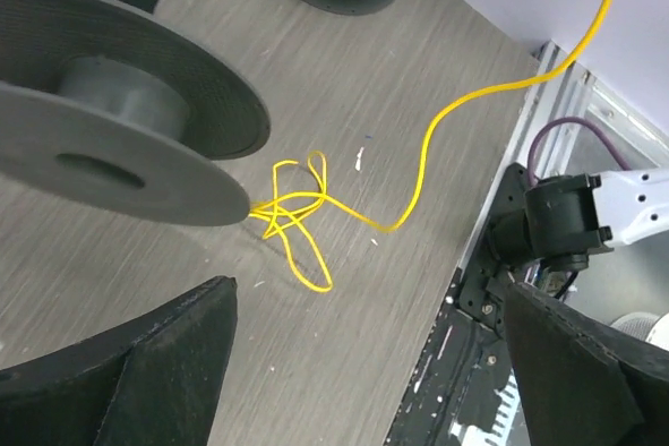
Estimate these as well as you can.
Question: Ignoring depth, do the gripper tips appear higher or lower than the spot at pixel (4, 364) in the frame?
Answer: The gripper tips are higher in the frame.

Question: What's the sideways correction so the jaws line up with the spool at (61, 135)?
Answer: From here, 17 cm left.

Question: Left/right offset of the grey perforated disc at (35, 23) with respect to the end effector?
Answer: Roughly 20 cm left.

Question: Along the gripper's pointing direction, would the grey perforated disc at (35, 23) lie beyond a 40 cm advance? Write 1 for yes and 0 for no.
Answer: 0

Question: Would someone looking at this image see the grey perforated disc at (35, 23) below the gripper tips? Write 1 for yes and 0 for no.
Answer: 0.

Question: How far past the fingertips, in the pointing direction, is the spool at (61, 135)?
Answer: I'd say 13 cm.

